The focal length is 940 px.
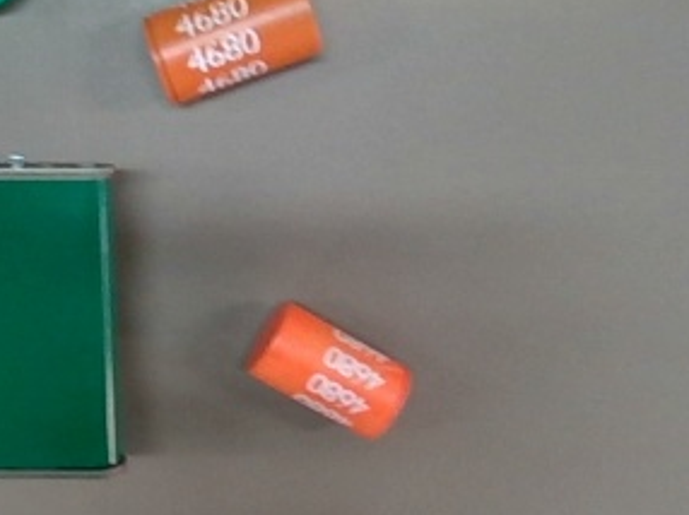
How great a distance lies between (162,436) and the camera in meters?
0.538

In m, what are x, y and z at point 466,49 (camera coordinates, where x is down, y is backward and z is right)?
(-0.106, -0.512, 0.061)

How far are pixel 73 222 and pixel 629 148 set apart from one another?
29.7 centimetres

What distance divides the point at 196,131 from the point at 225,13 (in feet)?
0.223

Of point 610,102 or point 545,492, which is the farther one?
point 545,492

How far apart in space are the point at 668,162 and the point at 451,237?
0.121 metres

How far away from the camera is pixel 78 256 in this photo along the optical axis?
1.469 ft

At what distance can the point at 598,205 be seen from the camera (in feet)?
1.761

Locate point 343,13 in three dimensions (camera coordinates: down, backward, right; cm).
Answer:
(-12.4, -50.1, -0.2)

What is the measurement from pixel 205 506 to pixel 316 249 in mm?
172

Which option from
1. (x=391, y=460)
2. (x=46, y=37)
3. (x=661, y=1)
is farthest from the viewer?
(x=391, y=460)

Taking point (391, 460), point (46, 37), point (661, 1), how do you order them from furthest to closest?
point (391, 460) → point (661, 1) → point (46, 37)

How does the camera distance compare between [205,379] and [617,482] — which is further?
[617,482]

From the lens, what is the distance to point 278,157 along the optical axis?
20.17 inches

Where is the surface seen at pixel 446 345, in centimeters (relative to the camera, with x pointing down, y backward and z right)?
(5.1, -54.5, 5.7)

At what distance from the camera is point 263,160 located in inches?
20.15

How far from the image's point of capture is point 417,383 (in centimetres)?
54.8

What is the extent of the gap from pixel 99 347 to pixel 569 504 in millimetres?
304

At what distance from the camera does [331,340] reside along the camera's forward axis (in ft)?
1.643

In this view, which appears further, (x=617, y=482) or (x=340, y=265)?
(x=617, y=482)

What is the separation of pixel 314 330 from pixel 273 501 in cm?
12.5

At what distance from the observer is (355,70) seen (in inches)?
19.99

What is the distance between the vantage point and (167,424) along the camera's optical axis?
0.536m
